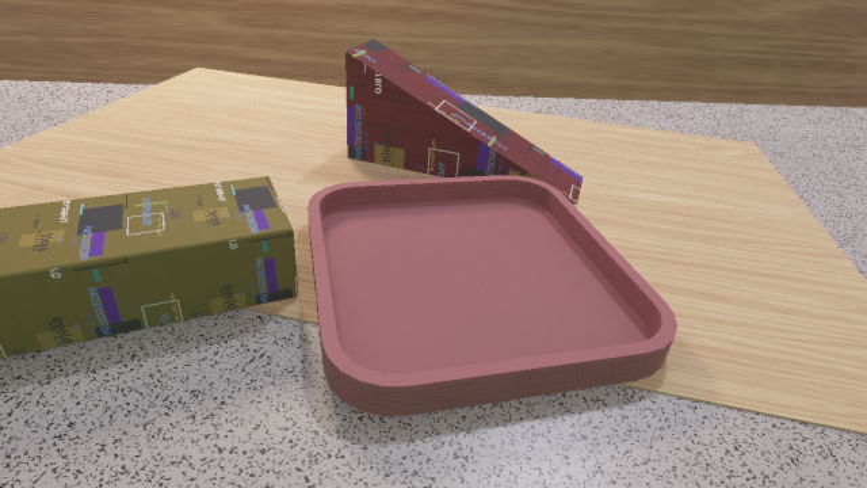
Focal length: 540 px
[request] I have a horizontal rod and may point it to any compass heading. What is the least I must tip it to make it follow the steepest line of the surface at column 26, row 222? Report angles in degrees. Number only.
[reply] 0
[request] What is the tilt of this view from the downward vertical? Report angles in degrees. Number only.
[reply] 58
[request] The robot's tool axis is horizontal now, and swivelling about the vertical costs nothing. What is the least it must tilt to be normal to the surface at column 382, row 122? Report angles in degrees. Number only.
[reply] 0
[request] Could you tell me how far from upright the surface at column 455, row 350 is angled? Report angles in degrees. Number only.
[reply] 90
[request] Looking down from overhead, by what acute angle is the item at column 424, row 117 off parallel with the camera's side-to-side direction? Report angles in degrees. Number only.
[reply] 18
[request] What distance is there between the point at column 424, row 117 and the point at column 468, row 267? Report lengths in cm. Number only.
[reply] 13.5
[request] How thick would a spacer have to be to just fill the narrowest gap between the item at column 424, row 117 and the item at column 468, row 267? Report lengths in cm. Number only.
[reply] 0.8
